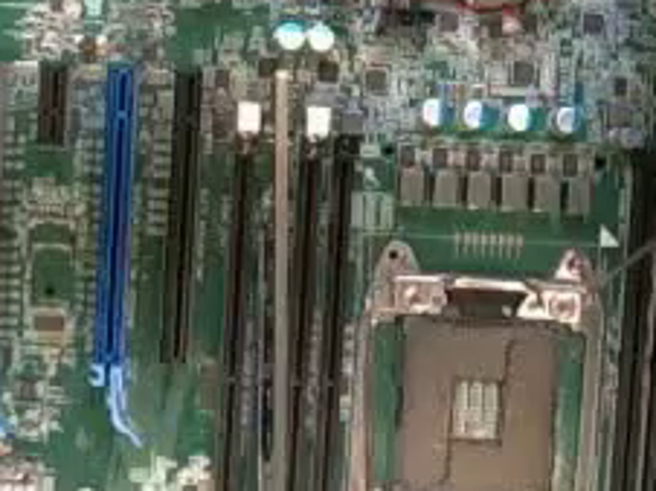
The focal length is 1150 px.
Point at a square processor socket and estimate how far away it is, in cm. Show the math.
Pixel: (477, 419)
Edge pixels: (401, 409), (555, 420)
Size in the image = sqrt((555 - 401)^2 + (420 - 409)^2) = 154 px
True size: about 4.8 cm
Depth = focal length * true size / size in the image = 1150 * 4.8 / 154 = 35.8 cm
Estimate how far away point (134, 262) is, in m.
0.35
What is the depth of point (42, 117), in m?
0.34
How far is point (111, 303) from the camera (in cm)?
34.5
